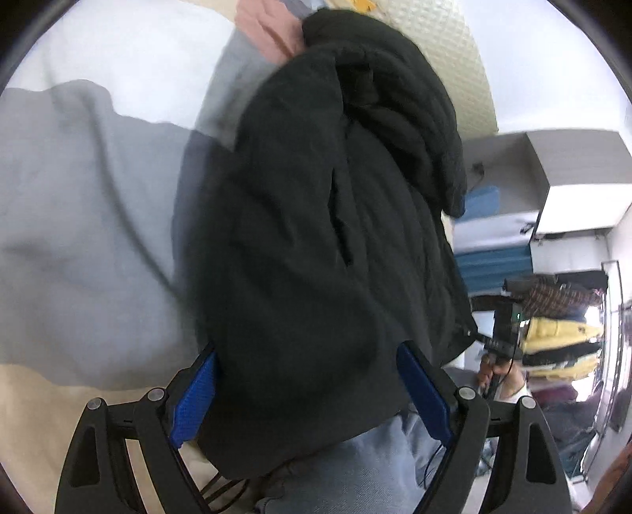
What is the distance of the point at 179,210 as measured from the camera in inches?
4.17

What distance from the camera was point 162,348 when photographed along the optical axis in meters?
0.097

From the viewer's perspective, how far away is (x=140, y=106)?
85 millimetres

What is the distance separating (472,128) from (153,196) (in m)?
1.733

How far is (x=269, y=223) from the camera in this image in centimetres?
10.5

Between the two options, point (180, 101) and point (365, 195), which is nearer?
point (180, 101)

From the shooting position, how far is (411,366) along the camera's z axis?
9.3cm

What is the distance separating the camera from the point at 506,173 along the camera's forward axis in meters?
1.316

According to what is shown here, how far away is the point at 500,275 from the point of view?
1765mm

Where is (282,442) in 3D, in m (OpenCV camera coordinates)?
(-0.015, 0.082, 0.098)

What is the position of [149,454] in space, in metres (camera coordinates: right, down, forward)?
(-0.044, 0.048, 0.040)

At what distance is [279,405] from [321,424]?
2.3 centimetres

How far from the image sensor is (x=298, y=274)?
0.105 metres

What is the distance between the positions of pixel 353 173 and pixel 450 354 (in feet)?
1.270

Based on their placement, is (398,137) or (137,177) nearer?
(137,177)

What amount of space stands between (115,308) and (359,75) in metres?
0.284

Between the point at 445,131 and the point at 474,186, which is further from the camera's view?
the point at 474,186

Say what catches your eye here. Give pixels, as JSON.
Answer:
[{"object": "cream quilted headboard", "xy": [446, 51]}]
